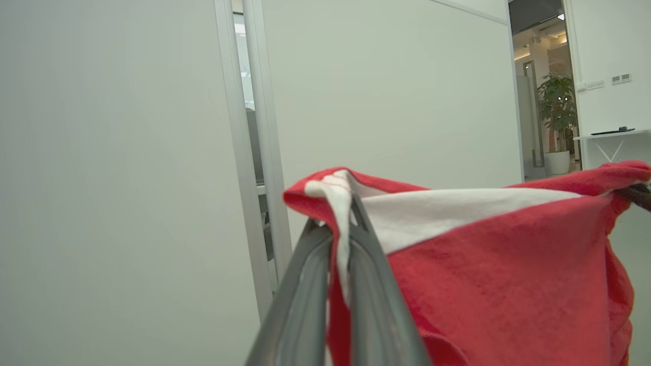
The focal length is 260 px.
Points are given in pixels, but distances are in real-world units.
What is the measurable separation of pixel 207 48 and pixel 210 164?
0.21 metres

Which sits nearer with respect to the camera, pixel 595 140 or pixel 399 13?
pixel 399 13

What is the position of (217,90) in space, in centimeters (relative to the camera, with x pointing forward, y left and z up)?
(47.3, 19.4, 16.9)

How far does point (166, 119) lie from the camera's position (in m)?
0.44

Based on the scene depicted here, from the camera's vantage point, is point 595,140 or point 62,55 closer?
point 62,55

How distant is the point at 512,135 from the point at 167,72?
1.08 metres

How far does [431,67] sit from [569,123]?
385.8 cm

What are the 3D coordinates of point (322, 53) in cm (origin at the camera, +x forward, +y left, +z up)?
(57.4, 0.6, 28.7)

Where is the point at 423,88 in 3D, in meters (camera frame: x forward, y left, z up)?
(0.720, -0.275, 0.263)

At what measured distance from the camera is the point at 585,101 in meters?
2.67

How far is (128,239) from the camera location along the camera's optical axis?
414 millimetres

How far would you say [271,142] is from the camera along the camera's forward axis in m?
0.53

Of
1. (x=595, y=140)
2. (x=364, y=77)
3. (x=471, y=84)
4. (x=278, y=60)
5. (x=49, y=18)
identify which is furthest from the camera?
(x=595, y=140)

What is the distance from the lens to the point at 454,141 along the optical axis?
0.79m

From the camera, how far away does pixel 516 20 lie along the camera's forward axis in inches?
124.09

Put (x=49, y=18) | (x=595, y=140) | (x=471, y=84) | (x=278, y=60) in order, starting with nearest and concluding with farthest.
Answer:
(x=49, y=18) < (x=278, y=60) < (x=471, y=84) < (x=595, y=140)

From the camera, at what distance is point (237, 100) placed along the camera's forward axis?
0.49 metres

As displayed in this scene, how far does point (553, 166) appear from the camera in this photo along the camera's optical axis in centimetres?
357.9

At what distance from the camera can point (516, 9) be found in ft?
10.19

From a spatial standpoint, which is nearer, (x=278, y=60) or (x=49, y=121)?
(x=49, y=121)

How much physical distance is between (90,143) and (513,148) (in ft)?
3.90

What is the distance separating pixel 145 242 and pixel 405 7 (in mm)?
801

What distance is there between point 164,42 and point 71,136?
0.20m
